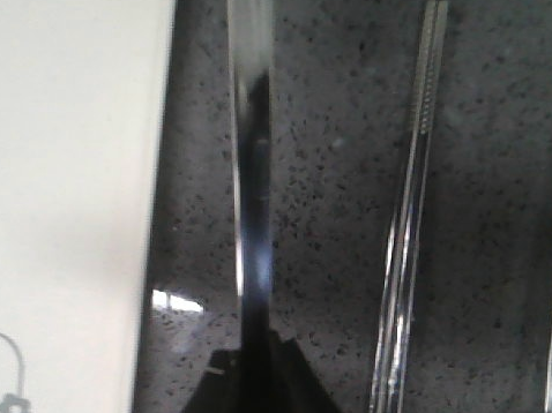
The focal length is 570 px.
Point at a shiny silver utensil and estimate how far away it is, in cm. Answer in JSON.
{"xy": [401, 267], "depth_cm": 19.4}
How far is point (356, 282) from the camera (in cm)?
19.5
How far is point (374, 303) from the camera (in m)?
0.197
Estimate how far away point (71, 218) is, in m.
0.188
